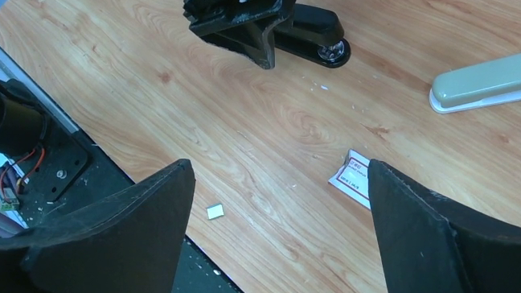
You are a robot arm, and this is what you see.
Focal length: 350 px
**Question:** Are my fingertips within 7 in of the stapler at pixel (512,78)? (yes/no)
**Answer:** No

